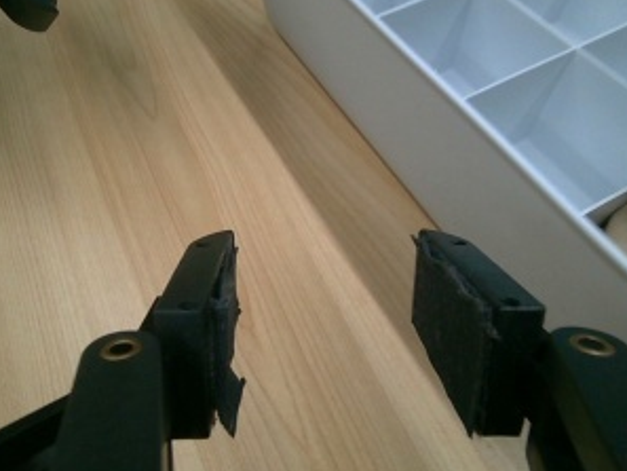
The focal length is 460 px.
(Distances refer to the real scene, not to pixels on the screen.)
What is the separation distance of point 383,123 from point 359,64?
0.093 ft

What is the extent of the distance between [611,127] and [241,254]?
169mm

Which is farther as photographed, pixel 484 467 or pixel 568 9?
pixel 568 9

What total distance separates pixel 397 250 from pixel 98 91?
20.5cm

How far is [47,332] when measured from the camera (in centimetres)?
20.1

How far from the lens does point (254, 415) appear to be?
0.600 feet

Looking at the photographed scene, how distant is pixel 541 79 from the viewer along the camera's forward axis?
204mm

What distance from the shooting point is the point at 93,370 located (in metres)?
0.062

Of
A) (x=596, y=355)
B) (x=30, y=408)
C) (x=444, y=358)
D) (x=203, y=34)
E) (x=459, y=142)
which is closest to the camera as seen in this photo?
(x=596, y=355)

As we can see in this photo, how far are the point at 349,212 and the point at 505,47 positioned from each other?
0.111 metres

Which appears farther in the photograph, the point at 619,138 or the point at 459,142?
the point at 619,138

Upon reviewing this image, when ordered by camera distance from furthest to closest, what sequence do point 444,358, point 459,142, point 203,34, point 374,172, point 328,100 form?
point 203,34, point 328,100, point 374,172, point 459,142, point 444,358

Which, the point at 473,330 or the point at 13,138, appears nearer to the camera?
the point at 473,330

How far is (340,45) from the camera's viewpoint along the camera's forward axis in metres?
0.212

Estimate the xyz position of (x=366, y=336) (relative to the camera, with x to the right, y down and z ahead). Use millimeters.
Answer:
(22, 43, 198)

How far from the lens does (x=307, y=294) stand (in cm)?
20.8

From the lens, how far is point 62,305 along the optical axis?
0.207 meters

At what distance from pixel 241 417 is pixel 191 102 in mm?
180

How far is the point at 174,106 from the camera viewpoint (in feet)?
0.876

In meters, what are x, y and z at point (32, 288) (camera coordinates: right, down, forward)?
(-0.135, 0.025, 0.212)

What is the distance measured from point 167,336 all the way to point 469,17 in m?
0.235

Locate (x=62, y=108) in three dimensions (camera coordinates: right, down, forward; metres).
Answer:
(-0.153, -0.077, 0.269)

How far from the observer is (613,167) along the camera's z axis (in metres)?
0.207
